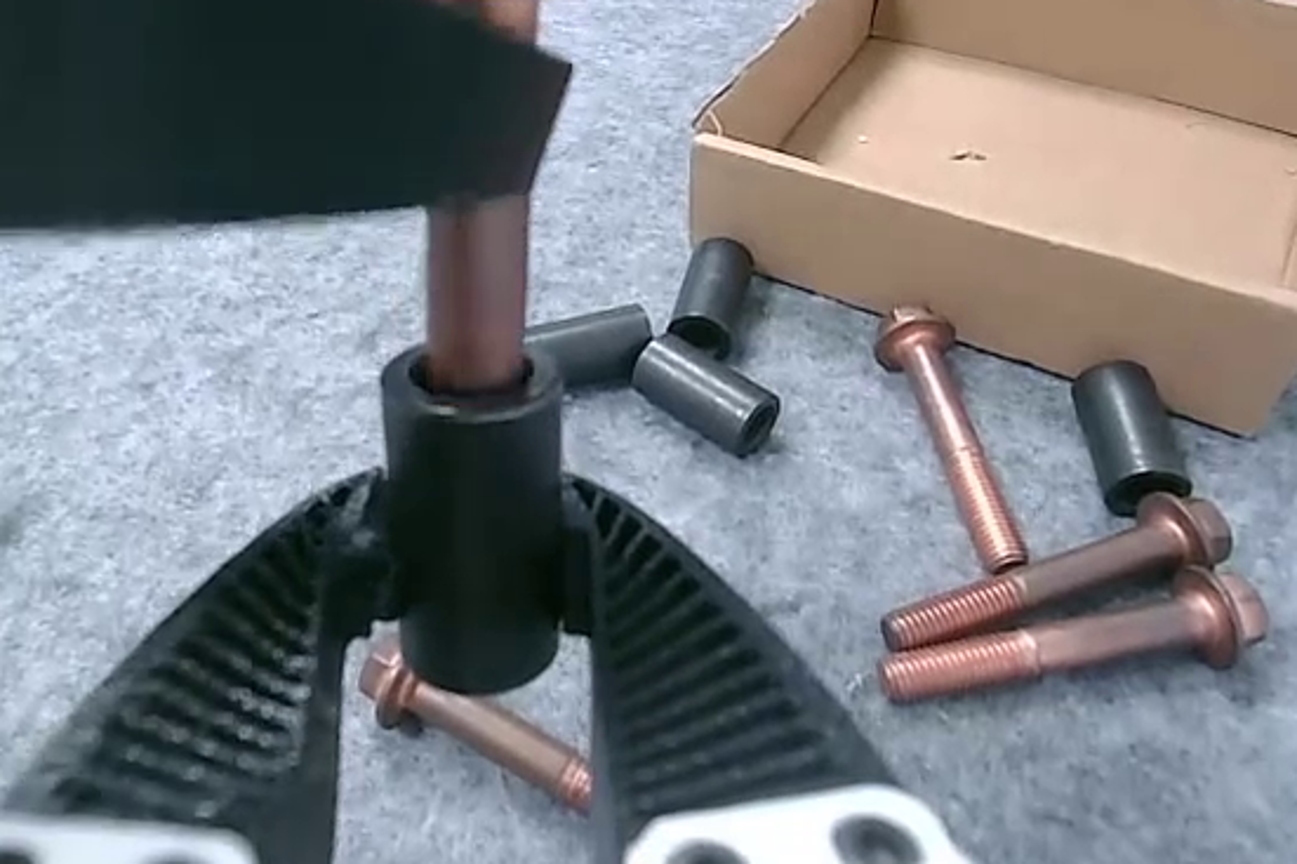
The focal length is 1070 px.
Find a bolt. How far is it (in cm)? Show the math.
Pixel: (1178, 530)
Opposite edges: (891, 613), (1223, 518)
Apparent span = √((1223 - 891)² + (613 - 518)²) = 345 px
Real span ≈ 6.8 cm
Distance from the camera = focal length × real span / apparent span = 1070 × 6.8 / 345 = 21.1 cm
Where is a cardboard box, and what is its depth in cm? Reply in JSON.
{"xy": [1041, 147], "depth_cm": 32.6}
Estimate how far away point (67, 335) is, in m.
0.318
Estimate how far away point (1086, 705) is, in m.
0.204
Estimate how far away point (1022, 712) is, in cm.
20.5
